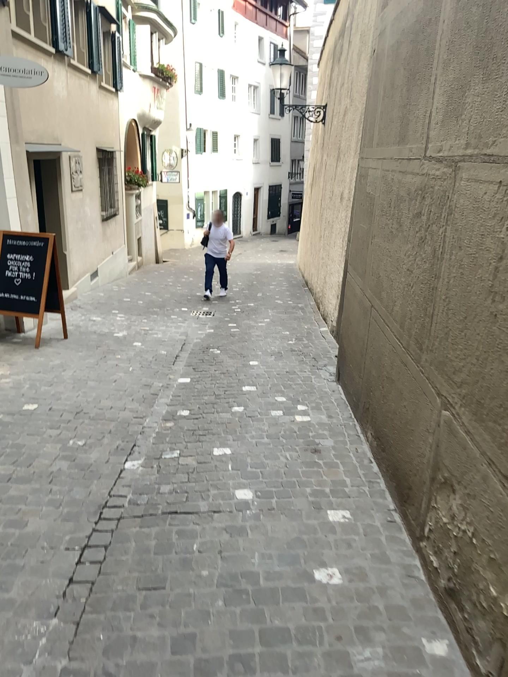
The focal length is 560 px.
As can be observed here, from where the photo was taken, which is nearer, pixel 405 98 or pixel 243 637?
pixel 243 637

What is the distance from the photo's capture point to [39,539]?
2.47 m

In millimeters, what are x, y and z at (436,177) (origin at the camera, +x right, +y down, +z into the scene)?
(791, -663, 2428)

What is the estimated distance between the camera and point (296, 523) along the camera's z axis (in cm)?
263

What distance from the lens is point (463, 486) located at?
1.91 m

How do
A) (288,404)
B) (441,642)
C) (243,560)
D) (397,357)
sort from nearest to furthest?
(441,642) → (243,560) → (397,357) → (288,404)

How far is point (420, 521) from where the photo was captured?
236cm

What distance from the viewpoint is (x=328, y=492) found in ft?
9.63

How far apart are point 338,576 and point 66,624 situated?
3.40ft

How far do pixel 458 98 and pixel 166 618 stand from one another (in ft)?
7.28

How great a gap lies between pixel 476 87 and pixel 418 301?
0.96 meters

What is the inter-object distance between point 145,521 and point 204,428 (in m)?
1.17

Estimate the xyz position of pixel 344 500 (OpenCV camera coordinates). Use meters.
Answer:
(0.46, 0.86, 2.86)

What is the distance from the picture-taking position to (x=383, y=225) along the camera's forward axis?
11.2 feet

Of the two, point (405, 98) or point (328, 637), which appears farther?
point (405, 98)

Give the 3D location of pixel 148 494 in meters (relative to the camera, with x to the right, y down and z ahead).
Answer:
(-0.53, 0.83, 2.88)

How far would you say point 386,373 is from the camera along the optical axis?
3193 millimetres

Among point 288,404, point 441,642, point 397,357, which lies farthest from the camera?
point 288,404

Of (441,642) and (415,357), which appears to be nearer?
(441,642)

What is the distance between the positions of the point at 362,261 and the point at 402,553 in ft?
7.53

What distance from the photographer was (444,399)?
216cm

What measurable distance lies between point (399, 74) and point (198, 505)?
2.65 meters

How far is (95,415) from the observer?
12.9ft
